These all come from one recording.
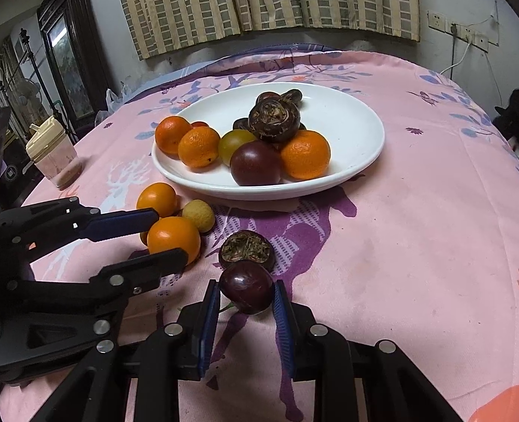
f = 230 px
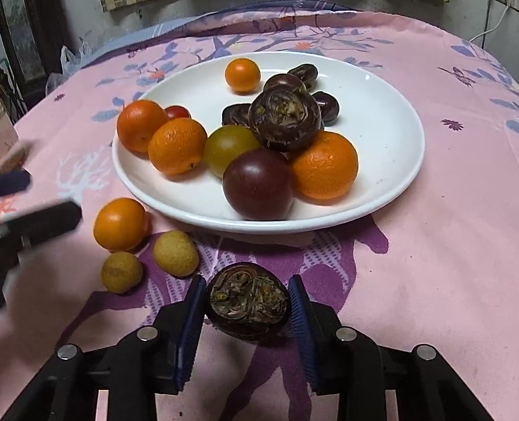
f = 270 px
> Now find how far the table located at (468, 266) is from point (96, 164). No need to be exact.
32 centimetres
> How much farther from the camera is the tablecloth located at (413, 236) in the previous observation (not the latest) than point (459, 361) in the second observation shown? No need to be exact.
4 centimetres
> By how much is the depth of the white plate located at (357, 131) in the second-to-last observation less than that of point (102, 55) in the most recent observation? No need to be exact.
23 centimetres
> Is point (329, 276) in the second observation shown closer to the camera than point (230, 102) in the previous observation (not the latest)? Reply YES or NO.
YES
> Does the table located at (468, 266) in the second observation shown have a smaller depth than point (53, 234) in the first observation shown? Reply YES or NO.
NO
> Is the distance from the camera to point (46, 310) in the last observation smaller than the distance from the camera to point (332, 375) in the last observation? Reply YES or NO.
NO
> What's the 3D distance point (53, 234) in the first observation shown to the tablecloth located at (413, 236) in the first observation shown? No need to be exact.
25 centimetres
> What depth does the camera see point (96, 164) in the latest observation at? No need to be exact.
24 centimetres
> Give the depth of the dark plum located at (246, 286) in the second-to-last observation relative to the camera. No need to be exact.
11 centimetres
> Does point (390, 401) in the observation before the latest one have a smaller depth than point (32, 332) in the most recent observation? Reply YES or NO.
YES
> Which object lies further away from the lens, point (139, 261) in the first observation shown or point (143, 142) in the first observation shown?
Point (143, 142) in the first observation shown
